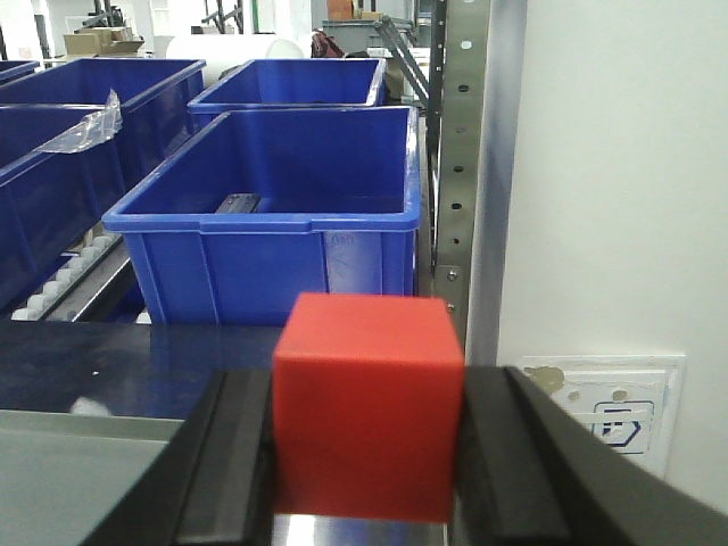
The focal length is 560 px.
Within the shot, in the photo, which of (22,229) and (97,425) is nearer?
(97,425)

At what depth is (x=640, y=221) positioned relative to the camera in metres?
0.79

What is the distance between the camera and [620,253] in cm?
81.1

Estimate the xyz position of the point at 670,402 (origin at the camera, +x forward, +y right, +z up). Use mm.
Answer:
(865, 465, -227)

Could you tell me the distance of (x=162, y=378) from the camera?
56.2 cm

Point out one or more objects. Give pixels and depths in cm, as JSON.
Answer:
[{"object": "socket", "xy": [603, 415], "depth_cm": 87.2}, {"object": "red block", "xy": [366, 403], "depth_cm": 9.3}, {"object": "shelf", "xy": [461, 171], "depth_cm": 71.1}]

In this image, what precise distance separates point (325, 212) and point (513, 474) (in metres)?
0.92

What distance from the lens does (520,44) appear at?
74.0 centimetres

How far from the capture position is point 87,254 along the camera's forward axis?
0.86 metres

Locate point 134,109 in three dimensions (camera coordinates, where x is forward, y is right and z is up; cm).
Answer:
(102.9, -41.2, 25.8)

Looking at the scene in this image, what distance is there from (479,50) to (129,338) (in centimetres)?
52.0

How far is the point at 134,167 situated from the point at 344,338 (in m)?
1.06

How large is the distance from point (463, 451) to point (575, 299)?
801mm

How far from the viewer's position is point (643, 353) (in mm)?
855

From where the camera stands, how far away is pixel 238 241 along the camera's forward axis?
615 millimetres

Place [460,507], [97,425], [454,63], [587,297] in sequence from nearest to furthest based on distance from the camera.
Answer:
[460,507] → [97,425] → [454,63] → [587,297]

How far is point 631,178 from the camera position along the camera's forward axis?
0.78 meters

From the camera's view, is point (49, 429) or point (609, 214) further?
point (609, 214)
